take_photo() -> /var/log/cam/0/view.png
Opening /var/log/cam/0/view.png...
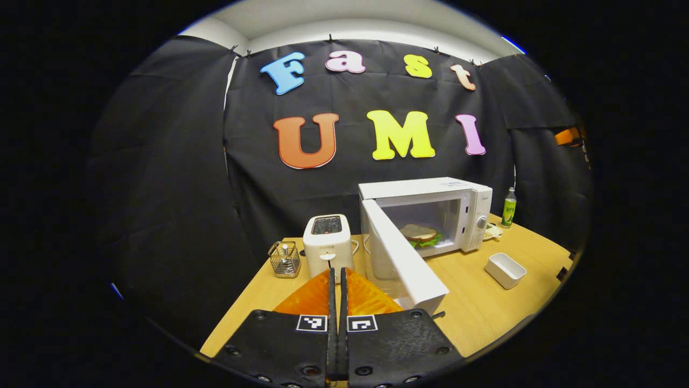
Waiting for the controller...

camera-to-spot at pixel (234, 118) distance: 0.667 m
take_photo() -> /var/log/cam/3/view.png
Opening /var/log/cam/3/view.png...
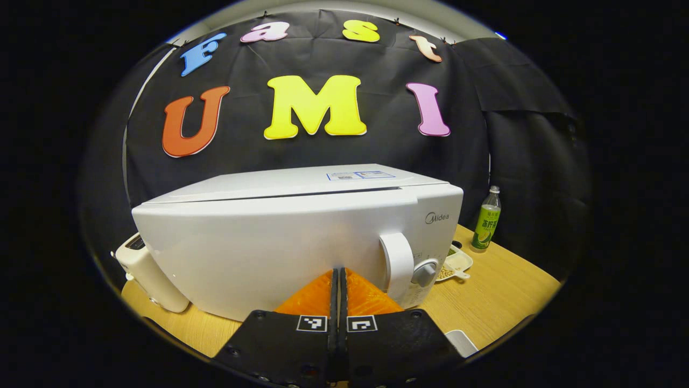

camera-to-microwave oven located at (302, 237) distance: 0.129 m
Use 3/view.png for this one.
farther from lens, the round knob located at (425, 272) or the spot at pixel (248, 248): The round knob located at (425, 272)
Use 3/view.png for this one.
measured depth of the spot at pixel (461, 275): 0.260 m
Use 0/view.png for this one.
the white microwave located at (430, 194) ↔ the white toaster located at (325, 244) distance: 0.294 m
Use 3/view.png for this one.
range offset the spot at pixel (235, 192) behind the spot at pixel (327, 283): 0.021 m
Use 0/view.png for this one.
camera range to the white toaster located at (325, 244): 0.374 m
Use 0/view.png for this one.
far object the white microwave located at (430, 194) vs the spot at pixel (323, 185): The spot at pixel (323, 185)
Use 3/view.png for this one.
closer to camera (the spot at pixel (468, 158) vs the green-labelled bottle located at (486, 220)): The green-labelled bottle located at (486, 220)
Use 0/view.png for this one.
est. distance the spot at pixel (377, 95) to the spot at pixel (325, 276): 0.935 m
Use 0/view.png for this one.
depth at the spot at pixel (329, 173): 0.774 m
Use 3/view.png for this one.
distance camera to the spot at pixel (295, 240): 0.129 m
